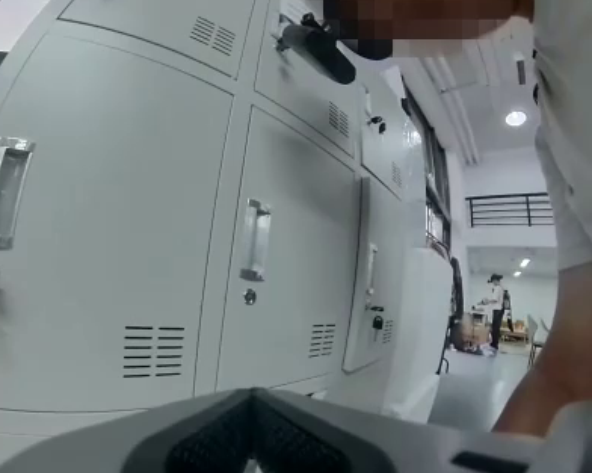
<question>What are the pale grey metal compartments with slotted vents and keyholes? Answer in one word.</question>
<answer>Lockers</answer>
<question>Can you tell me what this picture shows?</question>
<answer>A wide-angle view looks up at a bank of pale metal storage units with handles and vents, with someone's arm close by on the right and a person standing in the far background of a bright indoor space.</answer>
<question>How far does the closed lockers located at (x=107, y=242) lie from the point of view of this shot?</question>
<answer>17.4 cm</answer>
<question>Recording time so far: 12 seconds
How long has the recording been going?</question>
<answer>12 seconds</answer>
